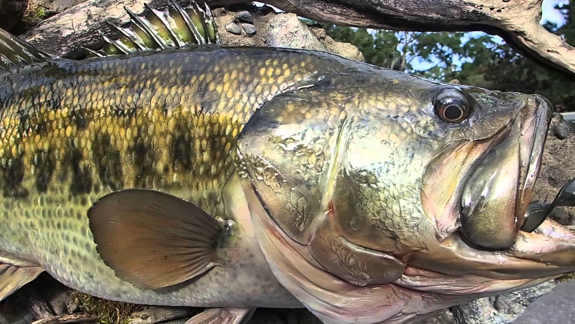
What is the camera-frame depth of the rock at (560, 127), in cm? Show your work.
Edge pixels: (559, 113), (559, 139)
Real size across the line of sight ≈ 3.3 cm
Size in the image = 139 - 113 = 26 px
Focal length ≈ 530 px
Depth = focal length · real size / size in the image = 530 · 3.3 / 26 = 67.3 cm
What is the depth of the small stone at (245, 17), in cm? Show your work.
Edge pixels: (235, 17), (253, 17)
Real size across the line of sight ≈ 2.2 cm
Size in the image = 253 - 235 = 18 px
Depth = focal length · real size / size in the image = 530 · 2.2 / 18 = 64.8 cm
